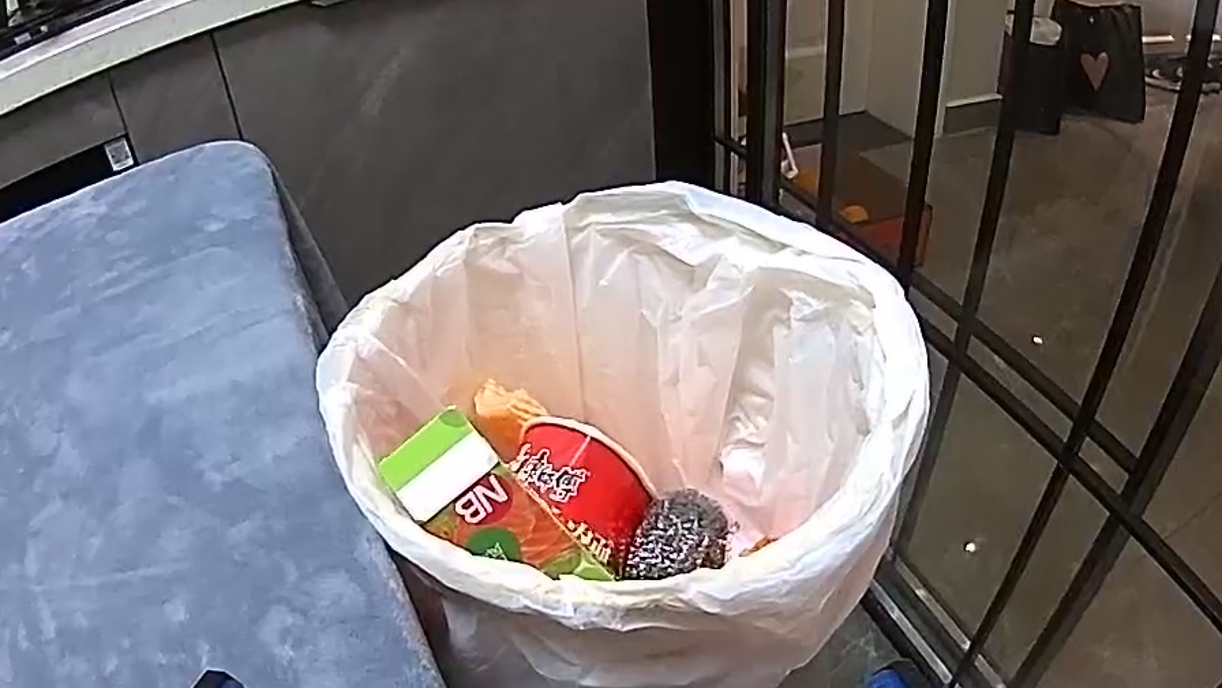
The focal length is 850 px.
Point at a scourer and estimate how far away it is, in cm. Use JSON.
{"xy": [681, 537], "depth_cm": 39.7}
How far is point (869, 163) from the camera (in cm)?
78.7
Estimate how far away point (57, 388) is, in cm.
37.4
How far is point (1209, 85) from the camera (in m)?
0.396
